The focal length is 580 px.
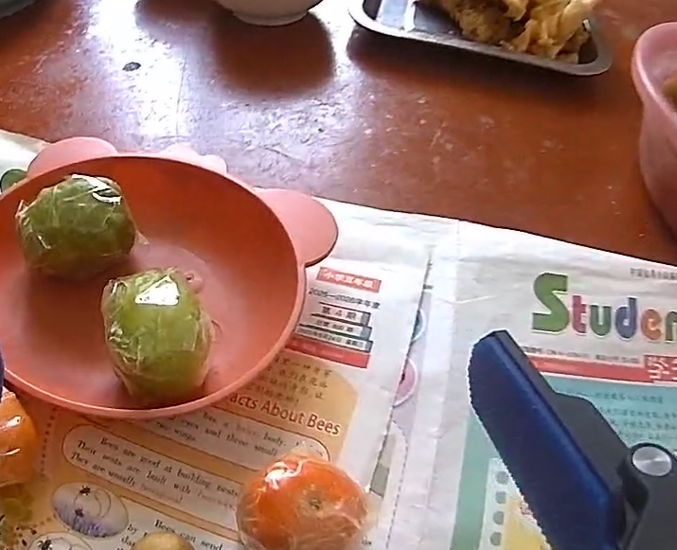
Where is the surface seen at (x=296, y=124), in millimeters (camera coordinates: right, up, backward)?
(-24, 89, -338)

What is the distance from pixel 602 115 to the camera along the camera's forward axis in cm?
37.1

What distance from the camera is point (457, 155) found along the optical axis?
33.2 cm

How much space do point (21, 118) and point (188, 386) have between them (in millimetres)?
237

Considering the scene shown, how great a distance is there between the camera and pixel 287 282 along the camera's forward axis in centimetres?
23.9

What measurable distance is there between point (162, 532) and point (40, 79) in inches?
12.69

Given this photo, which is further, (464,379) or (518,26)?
(518,26)

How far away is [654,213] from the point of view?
0.315m

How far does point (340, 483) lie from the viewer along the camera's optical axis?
184mm

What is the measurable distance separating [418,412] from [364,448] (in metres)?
0.027

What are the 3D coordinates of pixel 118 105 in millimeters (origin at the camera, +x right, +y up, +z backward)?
(-138, 106, -338)

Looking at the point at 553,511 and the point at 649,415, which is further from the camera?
the point at 649,415

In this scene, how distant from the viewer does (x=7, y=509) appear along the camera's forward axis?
18.4cm

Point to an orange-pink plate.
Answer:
(52,321)

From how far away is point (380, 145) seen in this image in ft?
1.090

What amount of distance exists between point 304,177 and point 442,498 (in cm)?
18.2

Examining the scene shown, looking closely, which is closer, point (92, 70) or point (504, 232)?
point (504, 232)

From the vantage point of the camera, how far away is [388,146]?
1.087ft
